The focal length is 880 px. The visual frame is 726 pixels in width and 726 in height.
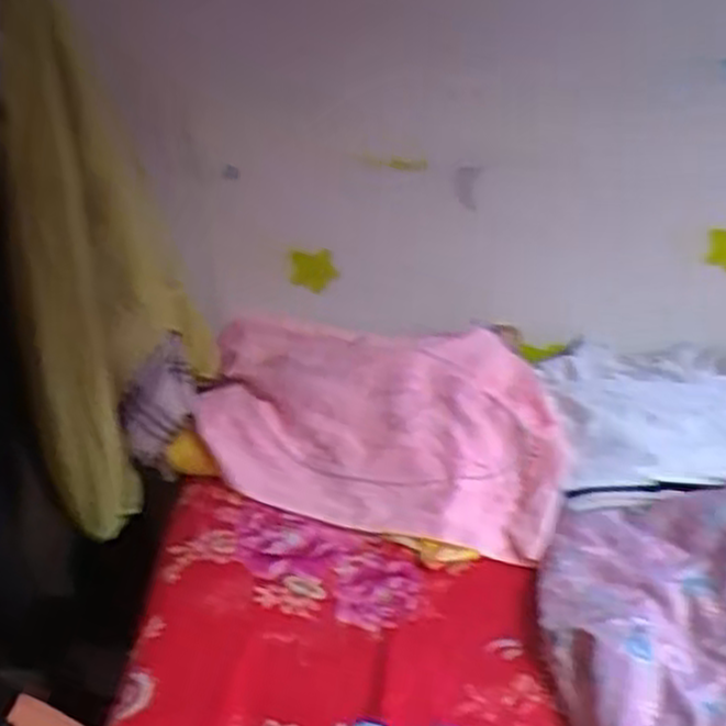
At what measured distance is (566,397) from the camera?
4.517ft

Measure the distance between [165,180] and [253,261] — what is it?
0.186m

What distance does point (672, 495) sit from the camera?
48.67 inches

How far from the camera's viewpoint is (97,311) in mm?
1214

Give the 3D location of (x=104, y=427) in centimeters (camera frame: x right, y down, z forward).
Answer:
(-37.1, 9.3, 127.0)

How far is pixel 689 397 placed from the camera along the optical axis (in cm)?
134.9

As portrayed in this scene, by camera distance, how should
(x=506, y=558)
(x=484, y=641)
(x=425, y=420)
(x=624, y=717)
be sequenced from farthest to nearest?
(x=425, y=420), (x=506, y=558), (x=484, y=641), (x=624, y=717)

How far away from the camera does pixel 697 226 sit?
1448 millimetres

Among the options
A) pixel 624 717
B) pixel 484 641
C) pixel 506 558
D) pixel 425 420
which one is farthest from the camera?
pixel 425 420

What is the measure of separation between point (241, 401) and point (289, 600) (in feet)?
1.182

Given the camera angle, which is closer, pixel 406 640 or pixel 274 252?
pixel 406 640

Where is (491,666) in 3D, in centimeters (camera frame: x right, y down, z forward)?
(15.5, 36.4, 106.3)

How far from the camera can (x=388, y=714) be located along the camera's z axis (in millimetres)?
1033

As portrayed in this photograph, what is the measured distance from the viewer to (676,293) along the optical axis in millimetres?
1531

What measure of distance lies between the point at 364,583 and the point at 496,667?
21.3 cm

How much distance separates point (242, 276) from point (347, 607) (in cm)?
56.5

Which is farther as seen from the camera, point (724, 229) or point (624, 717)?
point (724, 229)

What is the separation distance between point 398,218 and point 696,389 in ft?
1.886

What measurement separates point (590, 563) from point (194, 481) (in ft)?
1.898

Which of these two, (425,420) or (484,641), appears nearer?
(484,641)

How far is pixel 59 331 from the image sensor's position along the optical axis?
4.029ft

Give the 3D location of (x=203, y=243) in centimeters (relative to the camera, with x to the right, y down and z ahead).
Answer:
(-25.7, -19.4, 142.2)

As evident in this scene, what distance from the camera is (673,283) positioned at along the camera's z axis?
1522mm
